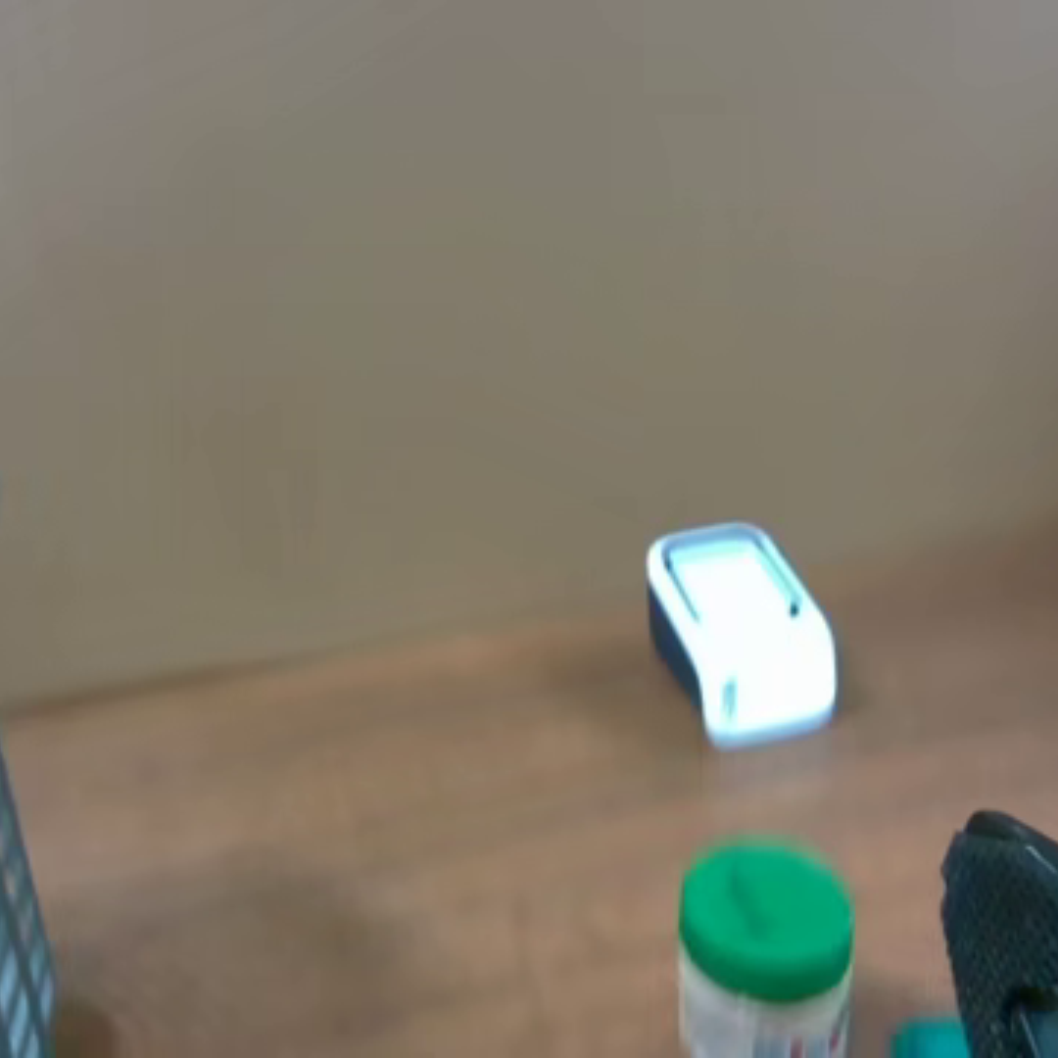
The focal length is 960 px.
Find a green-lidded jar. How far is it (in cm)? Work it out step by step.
Position in the image: (765, 909)
Edge pixels: (680, 949), (850, 949)
Span in pixels = 850 - 680 = 170 px
True span ≈ 6.2 cm
Depth = focal length · true span / span in pixels = 960 · 6.2 / 170 = 35.0 cm
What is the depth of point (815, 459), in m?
0.75
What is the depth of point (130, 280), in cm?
60.9
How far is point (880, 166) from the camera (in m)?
0.67
